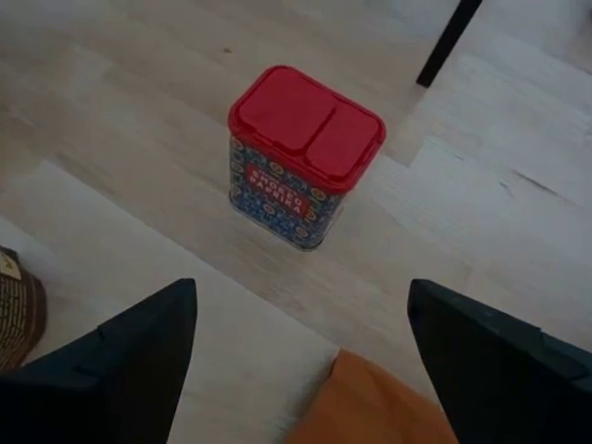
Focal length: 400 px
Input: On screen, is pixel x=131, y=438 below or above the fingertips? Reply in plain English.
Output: In the image, pixel x=131, y=438 is below the fingertips.
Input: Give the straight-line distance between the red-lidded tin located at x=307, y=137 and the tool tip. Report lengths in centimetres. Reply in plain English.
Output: The distance from the fingertips to the red-lidded tin is 9.2 centimeters.
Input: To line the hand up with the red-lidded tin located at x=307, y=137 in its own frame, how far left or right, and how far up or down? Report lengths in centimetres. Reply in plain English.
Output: The sideways and vertical offset from the gripper's axis to the red-lidded tin located at x=307, y=137 is 0.8 centimeters right and 2.8 centimeters up.
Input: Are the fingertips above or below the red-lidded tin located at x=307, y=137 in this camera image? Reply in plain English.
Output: The fingertips appear below the red-lidded tin located at x=307, y=137 in the camera image.
